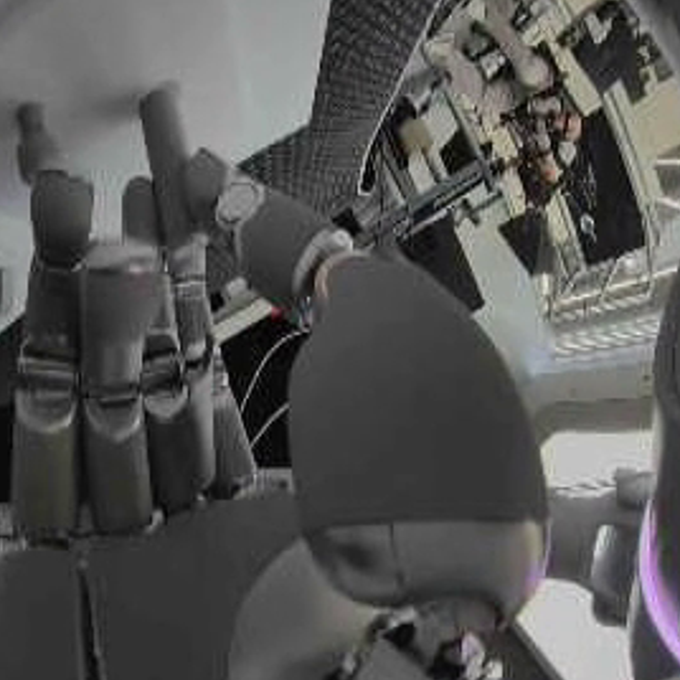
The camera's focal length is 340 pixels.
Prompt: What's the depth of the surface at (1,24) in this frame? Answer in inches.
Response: The camera is 1.5 in from the surface at (1,24).

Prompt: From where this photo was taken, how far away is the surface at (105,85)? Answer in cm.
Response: Looks like 8.1 cm.

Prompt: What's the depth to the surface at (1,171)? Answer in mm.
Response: Its depth is about 74 mm.

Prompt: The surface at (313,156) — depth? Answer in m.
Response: The depth is 0.295 m.

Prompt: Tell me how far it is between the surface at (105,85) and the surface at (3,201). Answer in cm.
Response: They're about 6.3 cm apart.

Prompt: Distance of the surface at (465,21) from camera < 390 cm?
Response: Yes

